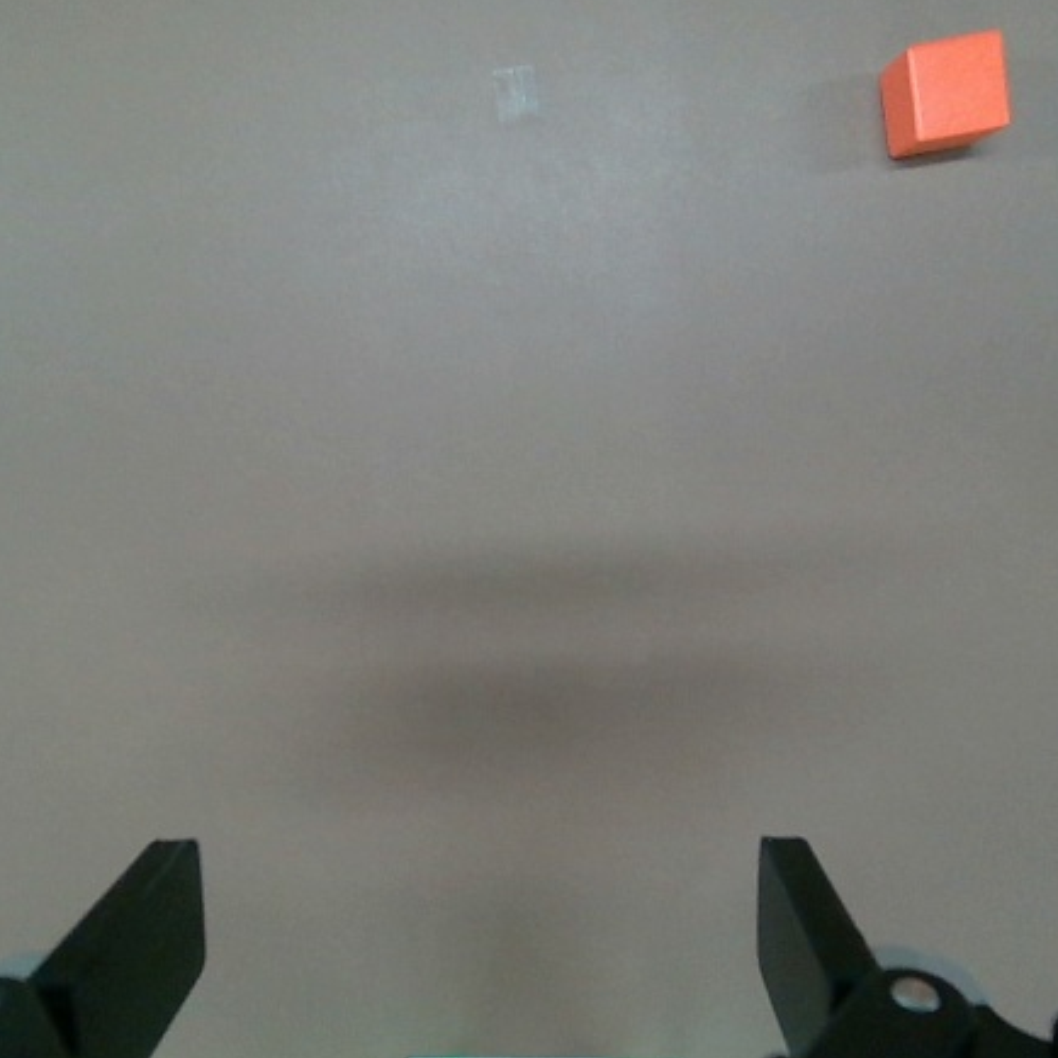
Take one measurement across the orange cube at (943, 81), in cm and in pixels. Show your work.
Physical span ≈ 5.5 cm
Edge pixels: (937, 41), (955, 147)
Span in pixels = sqrt((955 - 937)^2 + (147 - 41)^2) = 108 px
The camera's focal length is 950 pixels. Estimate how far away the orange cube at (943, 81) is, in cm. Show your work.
Depth = focal length * physical span / span in pixels = 950 * 5.5 / 108 = 48.4 cm
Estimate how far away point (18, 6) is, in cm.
54.6
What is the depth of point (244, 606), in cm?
60.4
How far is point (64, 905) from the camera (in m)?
0.645
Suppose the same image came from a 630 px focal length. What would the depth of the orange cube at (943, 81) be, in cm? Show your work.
Depth = focal length * physical span / span in pixels = 630 * 5.5 / 108 = 32.1 cm
